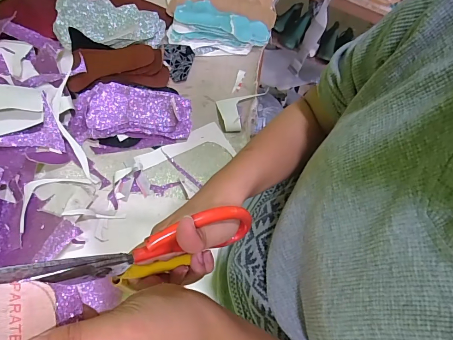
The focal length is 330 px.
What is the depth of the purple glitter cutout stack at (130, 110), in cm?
60.0
